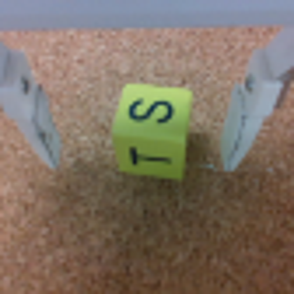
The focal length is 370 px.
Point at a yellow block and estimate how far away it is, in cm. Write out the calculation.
Pixel: (148, 131)
Opposite edges: (145, 172), (155, 88)
Size in the image = sqrt((155 - 145)**2 + (172 - 88)**2) = 85 px
Actual size ~ 4.0 cm
Depth = focal length * actual size / size in the image = 370 * 4.0 / 85 = 17.4 cm
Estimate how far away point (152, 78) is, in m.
0.226
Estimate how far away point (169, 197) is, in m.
0.181
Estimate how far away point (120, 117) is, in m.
0.164
